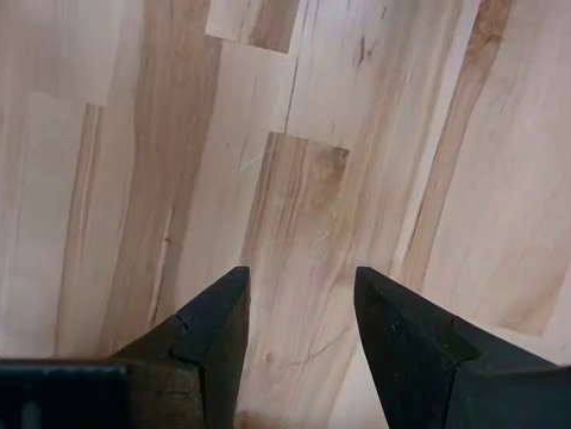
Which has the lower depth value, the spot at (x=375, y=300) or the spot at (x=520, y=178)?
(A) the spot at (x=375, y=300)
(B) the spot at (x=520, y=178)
A
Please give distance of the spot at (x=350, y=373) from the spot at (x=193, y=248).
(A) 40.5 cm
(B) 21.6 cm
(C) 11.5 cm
C
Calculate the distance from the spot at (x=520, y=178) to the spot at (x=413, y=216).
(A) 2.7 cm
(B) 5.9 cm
B
